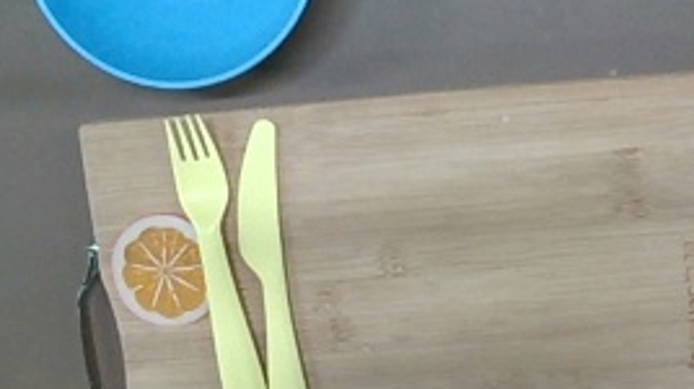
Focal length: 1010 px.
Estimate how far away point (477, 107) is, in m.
0.50
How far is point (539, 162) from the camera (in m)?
0.50
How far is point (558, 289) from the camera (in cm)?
51.2
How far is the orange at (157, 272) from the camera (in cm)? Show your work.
Actual span ≈ 5.7 cm
Opposite edges: (146, 216), (168, 325)
Apparent span = sqrt((168 - 146)^2 + (325 - 216)^2) = 111 px
Distance from the camera = focal length * actual span / apparent span = 1010 * 5.7 / 111 = 51.9 cm
